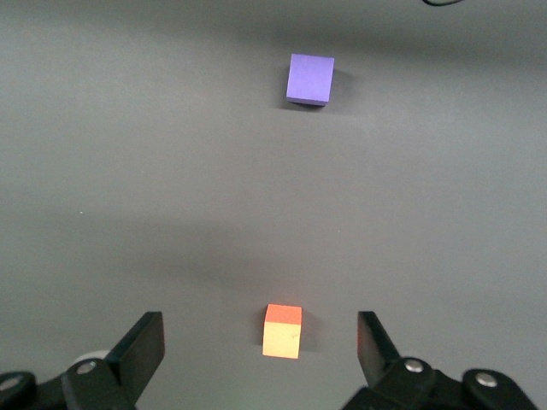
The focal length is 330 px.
Query: What is the depth value of point 498,54? [metres] No need to be exact.
Result: around 0.50 m
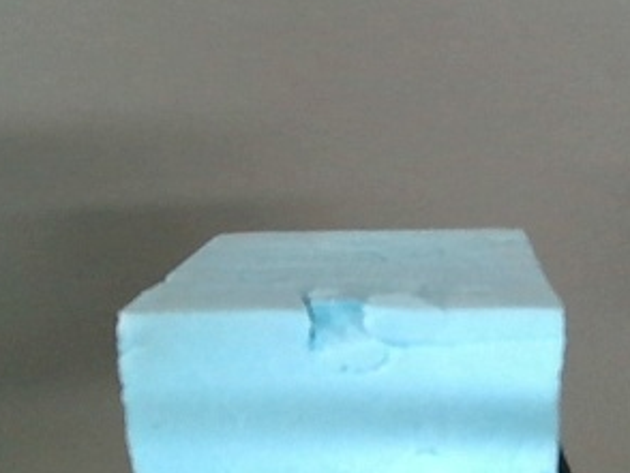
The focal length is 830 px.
Query: What is the depth value of point 181,197? [metres] No need to be exact.
Result: around 0.37 m
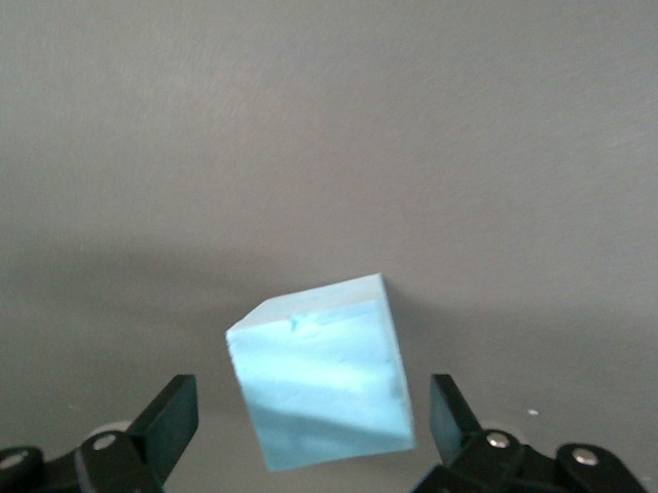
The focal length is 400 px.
Query: What is the depth value of point 320,100? [metres] No need to be exact.
Result: around 0.20 m
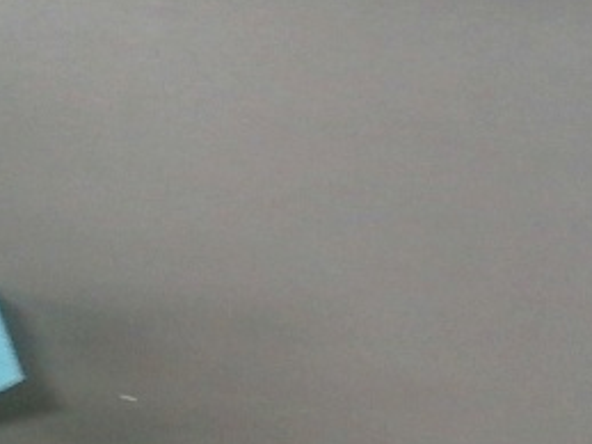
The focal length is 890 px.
Query: What is the depth value of point 540,216? [metres] No need to be exact.
Result: around 0.45 m
